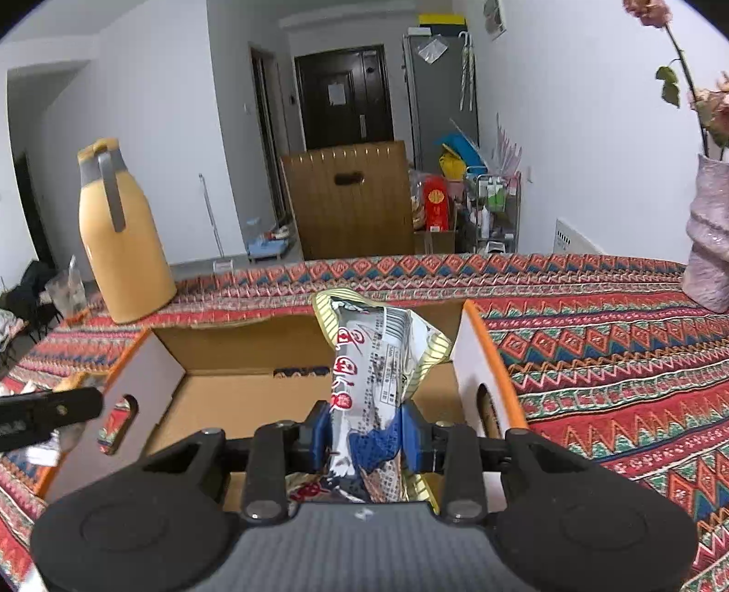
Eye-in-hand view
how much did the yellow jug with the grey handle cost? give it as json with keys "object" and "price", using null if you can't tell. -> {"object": "yellow jug with grey handle", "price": null}
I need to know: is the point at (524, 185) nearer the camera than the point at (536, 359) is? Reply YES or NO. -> NO
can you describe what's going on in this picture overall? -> a black gripper with blue tips is holding a shiny printed packet in front of an open cardboard box on a table with a colorful patterned cloth. a yellow jug stands on the left and a vase with flowers is on the right. behind the table there's a room with white walls, a dark door and a shelf of household stuff.
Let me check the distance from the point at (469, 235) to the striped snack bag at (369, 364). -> 190.8 centimetres
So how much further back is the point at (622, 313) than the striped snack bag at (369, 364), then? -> 22.3 centimetres
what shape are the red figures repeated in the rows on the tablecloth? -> many of them are diamonds and triangles.
